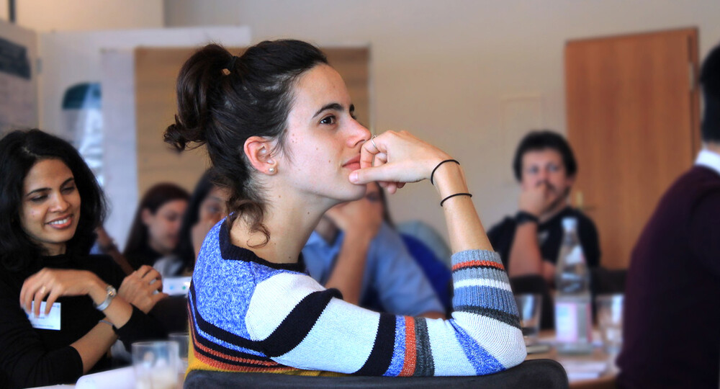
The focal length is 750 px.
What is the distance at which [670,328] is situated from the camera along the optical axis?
6.49ft

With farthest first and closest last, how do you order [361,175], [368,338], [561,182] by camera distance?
[561,182] > [361,175] > [368,338]

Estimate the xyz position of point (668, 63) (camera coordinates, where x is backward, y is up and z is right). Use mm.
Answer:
(-5129, 891, 2104)

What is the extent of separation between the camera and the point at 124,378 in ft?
4.63

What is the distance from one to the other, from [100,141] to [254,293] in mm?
3368

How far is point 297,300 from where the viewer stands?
109 cm

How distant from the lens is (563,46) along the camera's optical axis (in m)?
5.57

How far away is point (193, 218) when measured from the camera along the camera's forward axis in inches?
132

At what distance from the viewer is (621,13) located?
5.45 metres

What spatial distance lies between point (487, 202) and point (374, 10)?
1731 millimetres

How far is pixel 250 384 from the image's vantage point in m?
0.94

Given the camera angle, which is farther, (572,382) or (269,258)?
(572,382)

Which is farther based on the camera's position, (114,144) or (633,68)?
(633,68)

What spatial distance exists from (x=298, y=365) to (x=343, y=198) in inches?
12.8

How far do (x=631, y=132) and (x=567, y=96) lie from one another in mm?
510

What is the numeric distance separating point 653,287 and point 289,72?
1.23 meters

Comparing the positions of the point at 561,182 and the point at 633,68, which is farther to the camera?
the point at 633,68

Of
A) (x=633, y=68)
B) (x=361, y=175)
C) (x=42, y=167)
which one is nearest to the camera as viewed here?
(x=361, y=175)

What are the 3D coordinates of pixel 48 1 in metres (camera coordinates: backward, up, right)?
(-4.41, 1.13, -1.82)

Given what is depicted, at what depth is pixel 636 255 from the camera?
2.13m

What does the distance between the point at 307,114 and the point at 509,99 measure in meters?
4.58

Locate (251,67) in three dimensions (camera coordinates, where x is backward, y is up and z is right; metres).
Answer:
(-1.36, 0.23, -0.20)

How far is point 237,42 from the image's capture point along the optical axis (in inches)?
165
